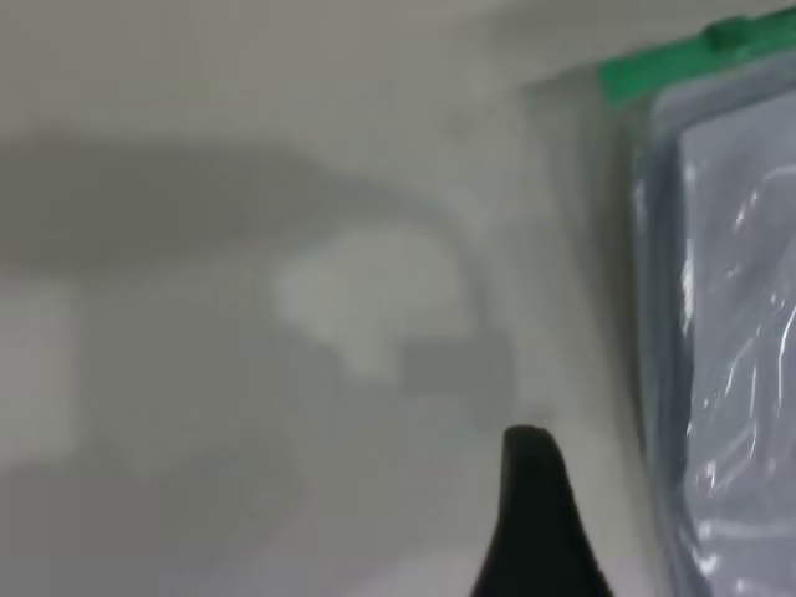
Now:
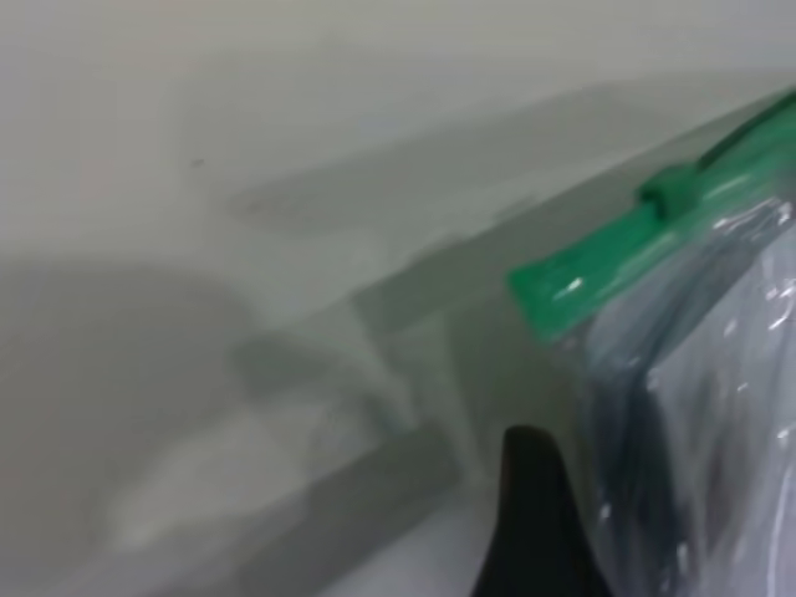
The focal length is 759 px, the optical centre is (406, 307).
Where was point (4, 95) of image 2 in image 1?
out of view
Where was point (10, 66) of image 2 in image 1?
out of view
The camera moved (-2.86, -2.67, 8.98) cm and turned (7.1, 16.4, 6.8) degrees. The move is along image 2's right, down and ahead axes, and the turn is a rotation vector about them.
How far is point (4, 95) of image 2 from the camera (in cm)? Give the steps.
Same point in image 1: out of view, so can't triangulate
Depth by eye ≈ 11.3 cm
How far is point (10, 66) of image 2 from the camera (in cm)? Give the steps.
Same point in image 1: out of view, so can't triangulate
Depth by eye ≈ 11.4 cm
